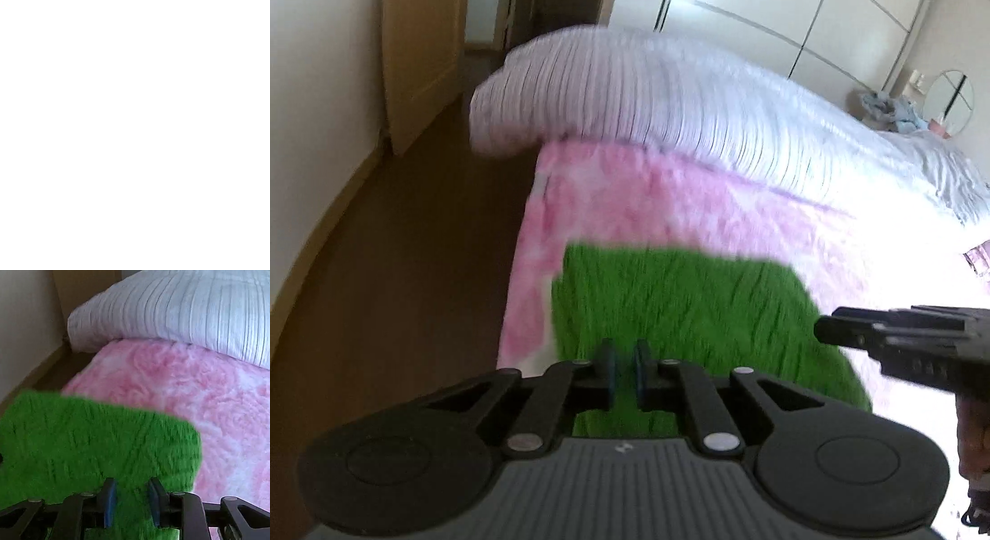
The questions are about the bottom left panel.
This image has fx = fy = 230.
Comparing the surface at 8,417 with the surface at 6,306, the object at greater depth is the surface at 6,306.
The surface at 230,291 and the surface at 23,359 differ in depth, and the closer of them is the surface at 230,291.
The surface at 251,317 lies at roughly 39.0 cm from the camera.
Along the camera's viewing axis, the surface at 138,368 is 42.5 cm out.
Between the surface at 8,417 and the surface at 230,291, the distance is 45.1 cm.
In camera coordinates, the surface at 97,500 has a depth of 9.5 cm.
